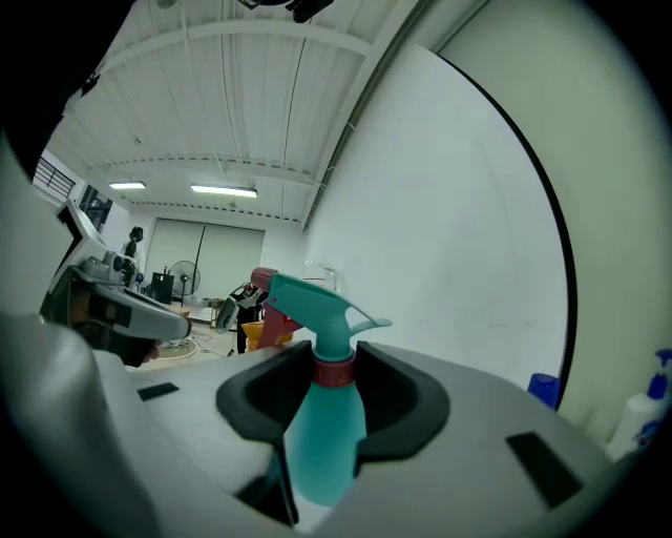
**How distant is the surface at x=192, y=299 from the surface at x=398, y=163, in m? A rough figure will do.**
4.63 m

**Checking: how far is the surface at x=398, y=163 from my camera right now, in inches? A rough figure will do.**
24 in

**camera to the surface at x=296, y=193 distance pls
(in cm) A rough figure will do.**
290 cm

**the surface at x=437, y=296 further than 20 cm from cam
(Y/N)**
Y

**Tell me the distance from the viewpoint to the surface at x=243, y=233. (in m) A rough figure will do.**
3.77 m

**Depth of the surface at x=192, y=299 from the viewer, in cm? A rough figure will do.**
297 cm

